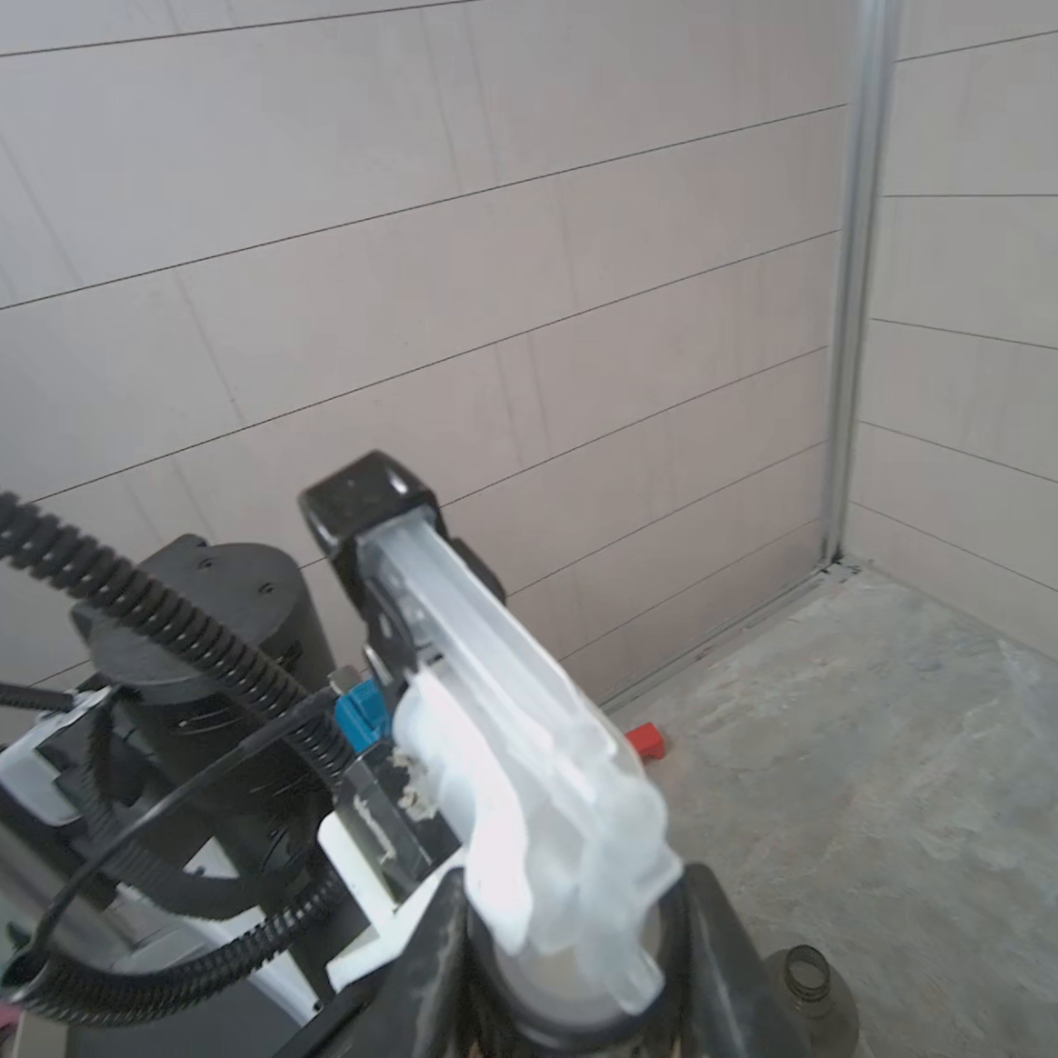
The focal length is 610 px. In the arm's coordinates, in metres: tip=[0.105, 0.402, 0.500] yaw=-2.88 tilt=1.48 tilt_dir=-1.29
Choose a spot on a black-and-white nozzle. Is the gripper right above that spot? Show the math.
Black-and-white nozzle: at (529, 751)
Where the gripper would land: (577, 896)
Gap right in the picture ≈ -0.001 m
Gap up in the picture ≈ -0.002 m
Picture right, in the arm's axes = (cos(yaw), sin(yaw)) = (cos(-2.88), sin(-2.88)) = (-0.966, -0.259)
Picture up, in the arm's axes = (-sin(yaw), cos(yaw)) = (0.259, -0.966)
Move = gap right × picture right + gap up × picture up = -0.001 × (-0.966, -0.259) + (-0.002) × (0.259, -0.966) = (0.000, 0.002) m
Target = tip + move = (0.105, 0.402) + (0.000, 0.002) = (0.105, 0.404) m
Distance to move = √(0.000² + 0.002²) = 0.002 m
Lined up (within 0.02 m)? 0.002 < 0.02, so yes
